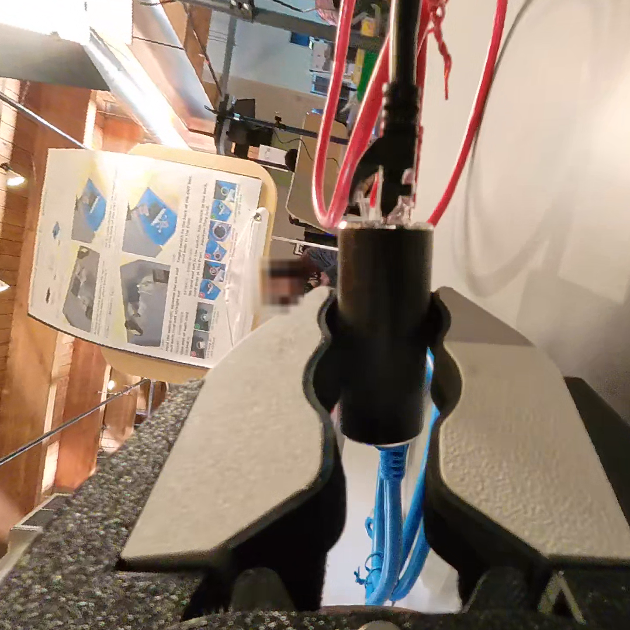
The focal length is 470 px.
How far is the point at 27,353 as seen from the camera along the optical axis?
184.52 inches

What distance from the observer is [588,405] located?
0.262ft

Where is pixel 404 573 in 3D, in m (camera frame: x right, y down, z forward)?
(0.033, 0.092, 0.160)

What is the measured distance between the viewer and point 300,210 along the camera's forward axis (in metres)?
1.961

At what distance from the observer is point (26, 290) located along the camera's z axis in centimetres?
465.6

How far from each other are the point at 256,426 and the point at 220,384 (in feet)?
0.049

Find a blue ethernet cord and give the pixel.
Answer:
(396, 518)

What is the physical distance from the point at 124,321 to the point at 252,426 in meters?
0.720

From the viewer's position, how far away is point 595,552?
5.7 centimetres

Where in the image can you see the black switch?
(384,317)

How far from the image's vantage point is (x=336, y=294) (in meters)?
0.122

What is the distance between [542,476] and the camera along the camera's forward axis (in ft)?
0.224

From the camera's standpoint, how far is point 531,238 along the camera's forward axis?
17.1 cm

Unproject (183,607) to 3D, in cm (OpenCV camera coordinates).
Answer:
(-1.5, 3.6, 5.9)
